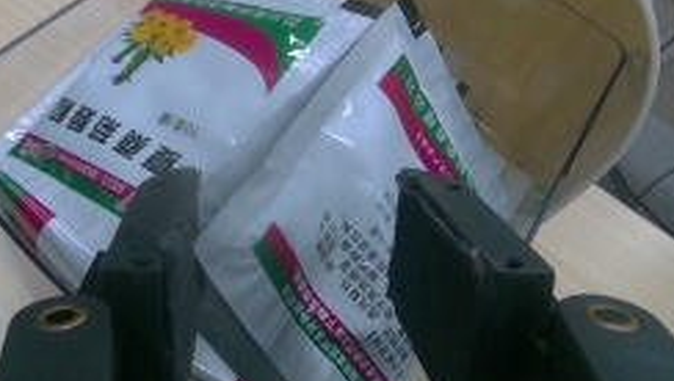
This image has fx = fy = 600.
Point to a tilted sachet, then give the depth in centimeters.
<316, 244>, 12 centimetres

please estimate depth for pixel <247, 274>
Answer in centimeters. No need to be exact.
11

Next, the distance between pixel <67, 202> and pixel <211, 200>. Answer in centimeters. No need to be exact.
4

